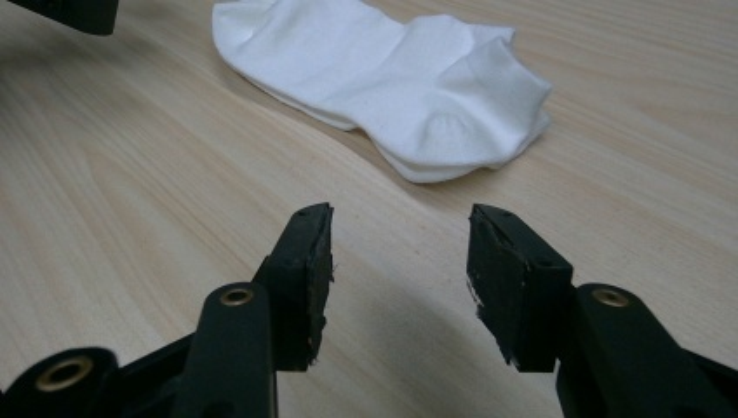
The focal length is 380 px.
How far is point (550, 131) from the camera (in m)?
0.169
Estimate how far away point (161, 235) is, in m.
0.152
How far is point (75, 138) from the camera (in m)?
0.188
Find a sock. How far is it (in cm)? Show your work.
Position in the image: (423, 82)
Edges: (229, 63), (546, 119)
Apparent size = √((546 - 229)² + (119 - 63)²) = 322 px
True size ≈ 15.6 cm
Distance from the camera = focal length × true size / apparent size = 380 × 15.6 / 322 = 18.4 cm
